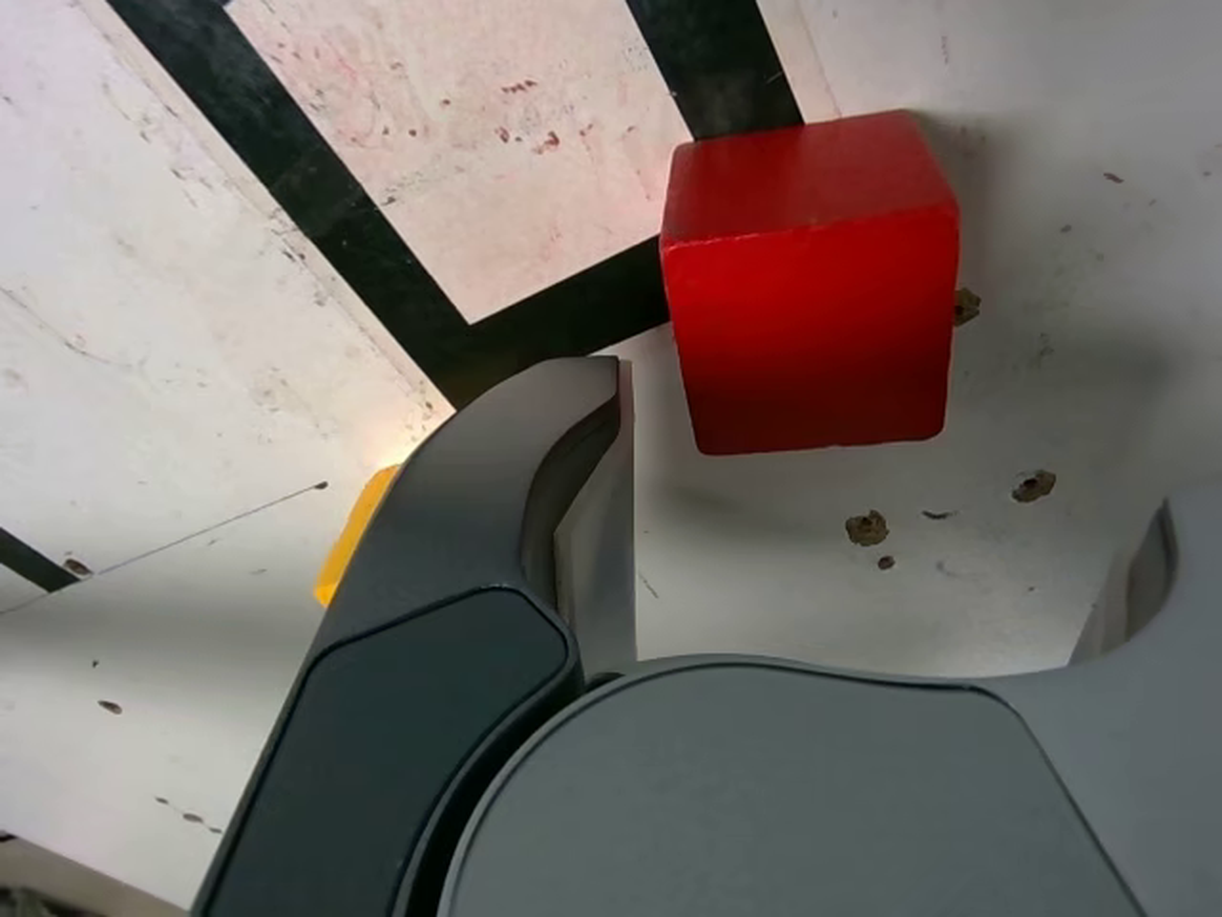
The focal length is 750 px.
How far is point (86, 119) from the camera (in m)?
0.14
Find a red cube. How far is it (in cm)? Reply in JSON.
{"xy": [812, 277], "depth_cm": 10.3}
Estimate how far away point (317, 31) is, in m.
0.13
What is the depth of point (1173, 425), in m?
0.16
